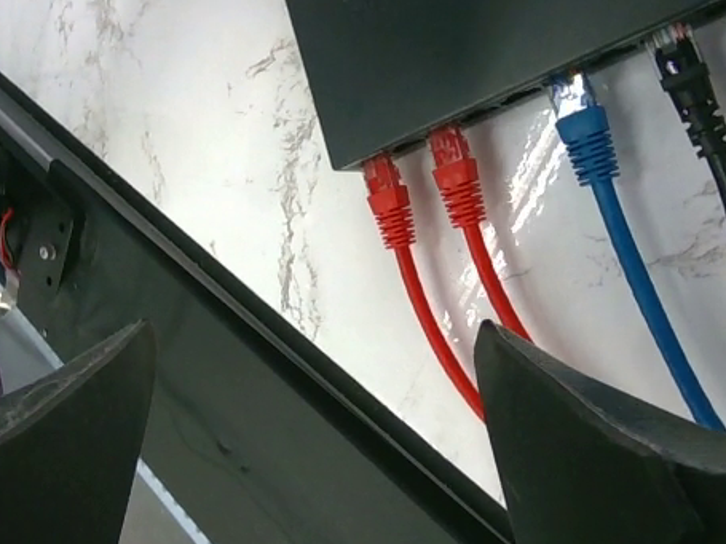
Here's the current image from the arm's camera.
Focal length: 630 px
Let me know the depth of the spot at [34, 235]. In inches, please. 15.4 inches
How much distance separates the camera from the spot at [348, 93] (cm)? 22.4 centimetres
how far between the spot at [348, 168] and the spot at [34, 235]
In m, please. 0.262 metres
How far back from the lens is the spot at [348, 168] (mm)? 233 millimetres
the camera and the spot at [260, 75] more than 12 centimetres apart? yes
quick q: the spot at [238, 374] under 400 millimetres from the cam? yes
